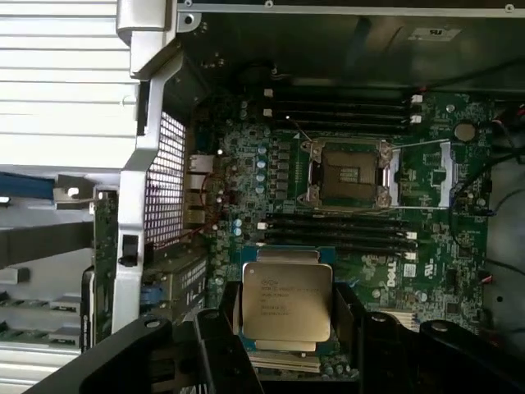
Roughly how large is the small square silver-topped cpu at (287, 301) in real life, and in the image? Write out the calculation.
Actual size ≈ 3.7 cm
Endpoints: (242, 299), (331, 303)
Apparent size = √((331 − 242)² + (303 − 299)²) = 89 px
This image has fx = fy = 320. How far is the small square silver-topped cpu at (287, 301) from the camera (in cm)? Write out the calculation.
Distance = focal length × actual size ÷ apparent size = 320 × 3.7 ÷ 89 = 13.3 cm
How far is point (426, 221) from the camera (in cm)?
33.5
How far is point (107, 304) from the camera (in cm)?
32.3
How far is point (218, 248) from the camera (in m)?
0.352
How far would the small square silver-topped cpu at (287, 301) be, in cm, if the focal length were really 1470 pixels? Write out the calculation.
Distance = focal length × actual size ÷ apparent size = 1470 × 3.7 ÷ 89 = 61.1 cm
